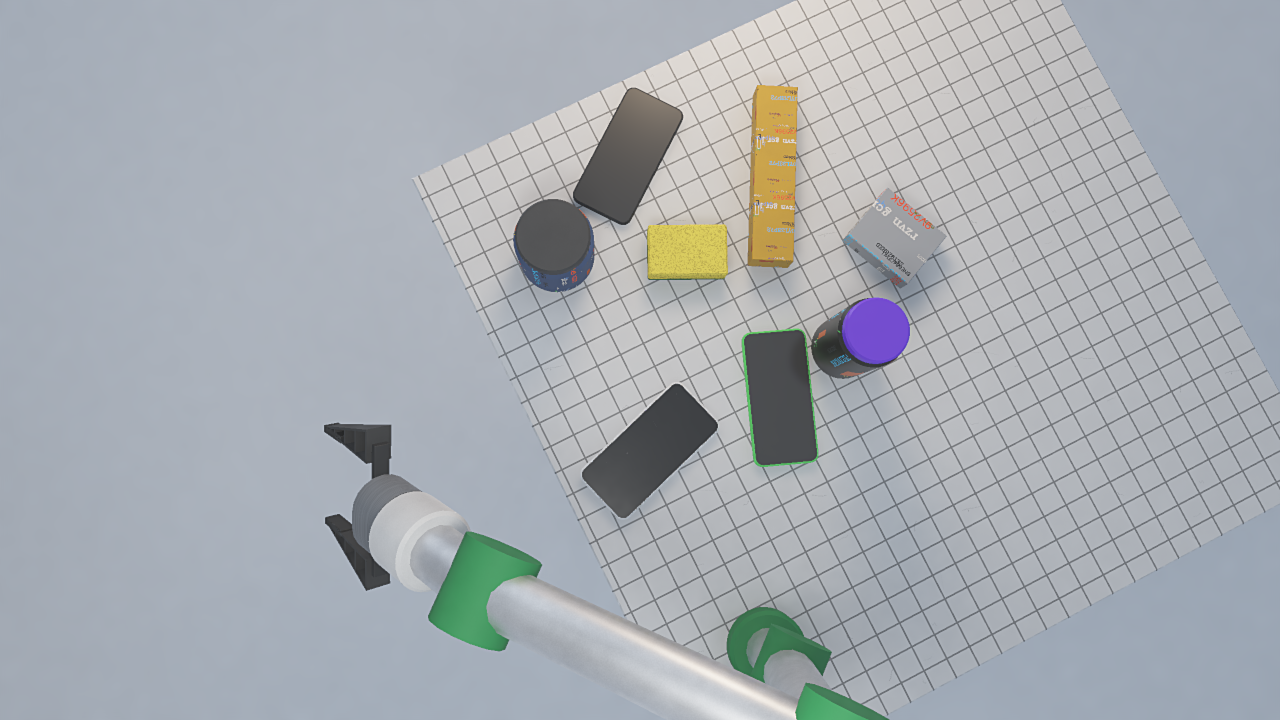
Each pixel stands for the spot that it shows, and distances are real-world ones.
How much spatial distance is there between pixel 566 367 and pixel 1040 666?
135.5cm

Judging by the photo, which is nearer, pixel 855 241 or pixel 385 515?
pixel 385 515

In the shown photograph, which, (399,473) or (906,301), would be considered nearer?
(906,301)

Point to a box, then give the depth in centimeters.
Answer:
(772, 176), 107.8 centimeters

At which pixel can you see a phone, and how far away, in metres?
(649, 450), 1.067 metres

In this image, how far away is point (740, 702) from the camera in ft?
1.983

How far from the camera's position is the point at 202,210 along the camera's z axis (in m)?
1.963

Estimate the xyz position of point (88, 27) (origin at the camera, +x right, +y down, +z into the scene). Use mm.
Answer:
(-1130, -681, 1996)

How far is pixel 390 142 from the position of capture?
1993 mm

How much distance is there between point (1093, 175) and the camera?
113.0cm

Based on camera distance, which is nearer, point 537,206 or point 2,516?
point 537,206

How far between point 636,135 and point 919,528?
0.542m

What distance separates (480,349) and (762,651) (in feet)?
3.817

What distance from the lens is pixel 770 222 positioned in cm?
107.2

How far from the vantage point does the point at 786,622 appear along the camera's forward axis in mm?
1026

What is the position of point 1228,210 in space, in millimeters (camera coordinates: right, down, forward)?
(1236, -314, 2046)

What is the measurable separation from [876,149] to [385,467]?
0.662m

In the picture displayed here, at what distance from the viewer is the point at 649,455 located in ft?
3.500

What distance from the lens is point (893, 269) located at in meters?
1.079
